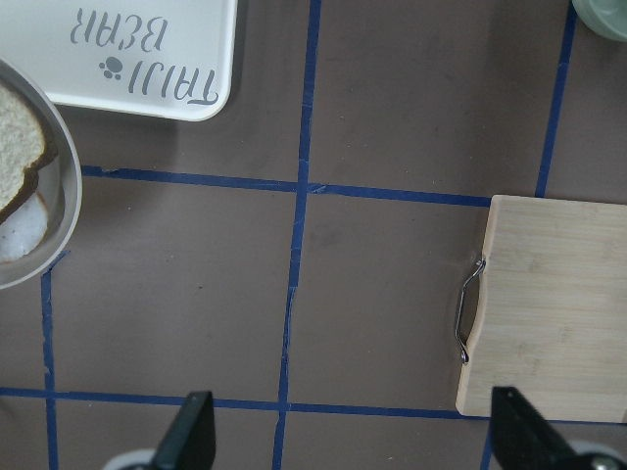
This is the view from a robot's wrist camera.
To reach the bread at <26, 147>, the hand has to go left.
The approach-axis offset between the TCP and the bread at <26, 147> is 16.9 cm.
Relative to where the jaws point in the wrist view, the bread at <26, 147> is 10.1 cm up.
